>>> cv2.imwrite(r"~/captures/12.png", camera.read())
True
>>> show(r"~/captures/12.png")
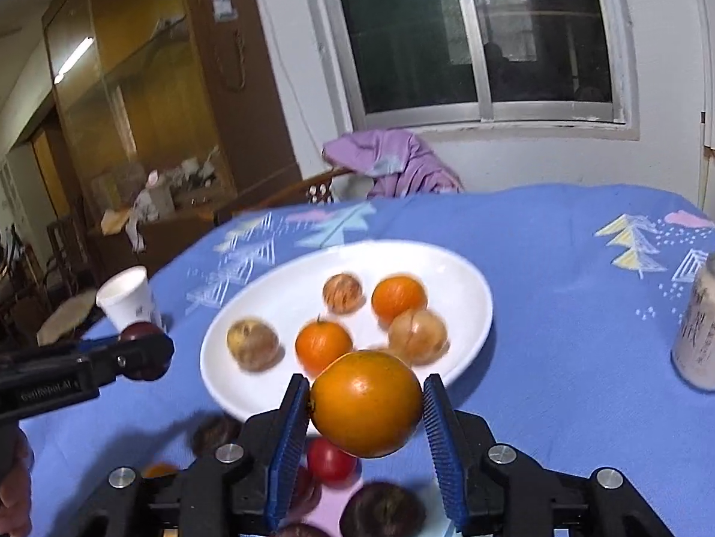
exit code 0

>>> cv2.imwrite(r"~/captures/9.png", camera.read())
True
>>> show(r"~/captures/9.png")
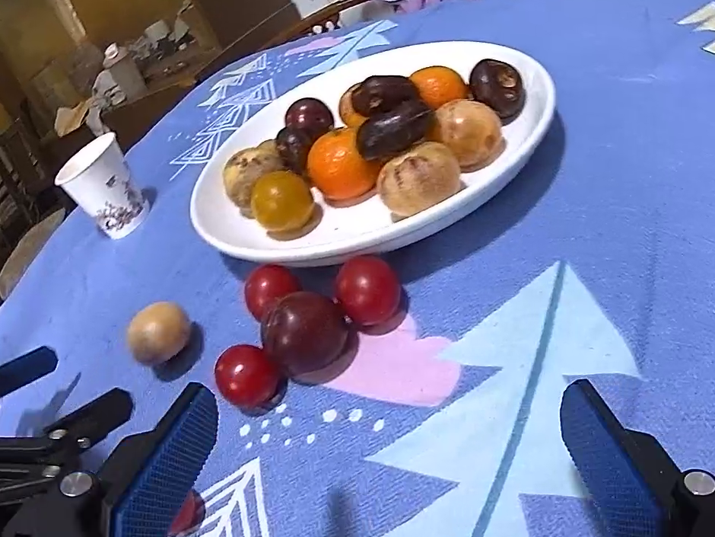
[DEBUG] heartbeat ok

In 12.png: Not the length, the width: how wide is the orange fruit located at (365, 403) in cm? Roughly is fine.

3 cm

